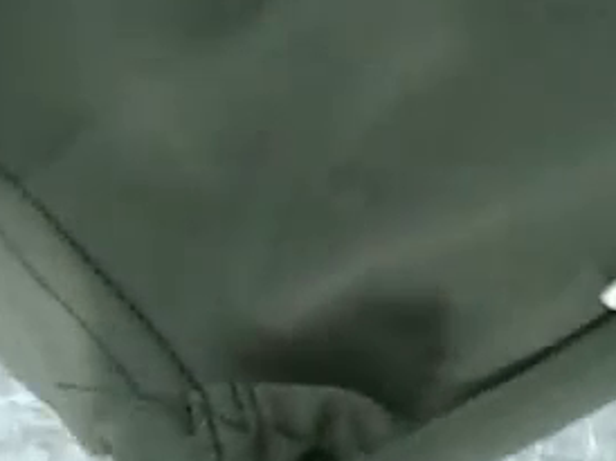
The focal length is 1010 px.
Could you tell me how far apart the olive shirt at (315, 145) and pixel (468, 437) really are (mm)? Leave out the unit. Answer: 50
Pixel (468, 437) — depth (mm)? Leave out the unit. Answer: 153
Estimate how far from the lens pixel (55, 88) is. In mm, please. Leave out the unit. Answer: 142
What's the distance to pixel (171, 19) from the camera position (mm)? Leave out the unit. Answer: 141
Estimate the distance between the camera and the olive shirt at (315, 145). In mm, please. Leave out the unit. Answer: 150
what is distance of pixel (48, 86) to the camera
In mm, please. Leave out the unit. Answer: 142
What is the Euclidean distance between pixel (428, 304) and pixel (55, 88) (mm)? Leave out the unit. Answer: 63
